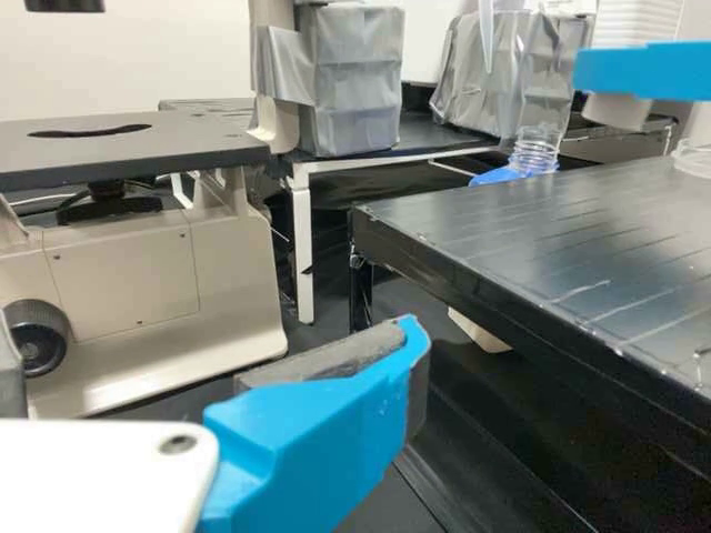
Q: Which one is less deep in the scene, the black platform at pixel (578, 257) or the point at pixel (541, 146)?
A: the black platform
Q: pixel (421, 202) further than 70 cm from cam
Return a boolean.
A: false
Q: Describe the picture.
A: A robot gripper is held in front of a beige microscope with a black stage, beside a shiny black table, with grey-wrapped objects behind.
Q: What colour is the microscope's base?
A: Beige
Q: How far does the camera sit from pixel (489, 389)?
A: 37.5 cm
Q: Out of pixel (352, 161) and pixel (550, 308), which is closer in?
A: pixel (550, 308)
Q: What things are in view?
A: Gripper fingers, microscope, black tables, grey-wrapped objects, clear threaded plastic piece
